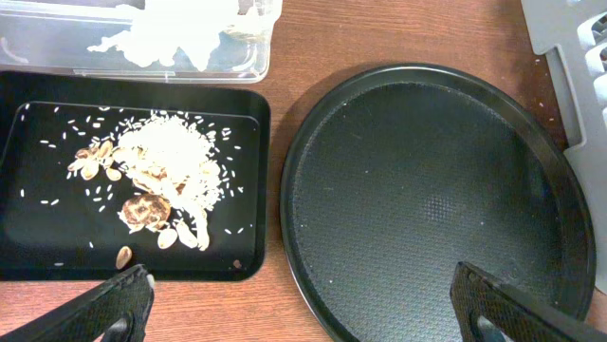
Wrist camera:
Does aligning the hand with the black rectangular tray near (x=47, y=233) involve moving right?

No.

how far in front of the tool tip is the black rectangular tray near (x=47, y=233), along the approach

6.3 in.

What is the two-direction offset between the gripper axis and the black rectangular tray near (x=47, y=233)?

Left: 9.5 in, down: 4.2 in.

